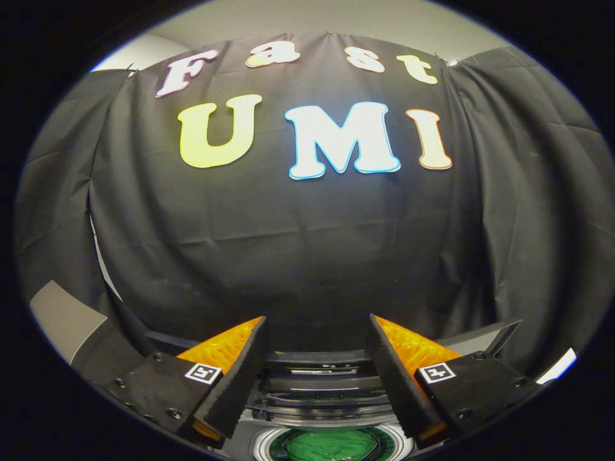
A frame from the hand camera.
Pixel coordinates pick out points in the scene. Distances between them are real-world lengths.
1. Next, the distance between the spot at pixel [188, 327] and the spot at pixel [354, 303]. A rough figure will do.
74 cm
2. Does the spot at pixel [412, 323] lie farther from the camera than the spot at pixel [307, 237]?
yes
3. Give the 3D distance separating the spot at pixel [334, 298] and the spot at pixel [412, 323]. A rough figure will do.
46 cm
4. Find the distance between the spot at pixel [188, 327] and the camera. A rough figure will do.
73 cm
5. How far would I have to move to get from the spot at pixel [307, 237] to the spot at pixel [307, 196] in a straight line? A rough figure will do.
15 cm
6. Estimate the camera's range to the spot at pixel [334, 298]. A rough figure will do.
73 cm
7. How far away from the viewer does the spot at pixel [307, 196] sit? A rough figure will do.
67 cm
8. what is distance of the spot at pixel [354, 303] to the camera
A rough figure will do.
74 cm
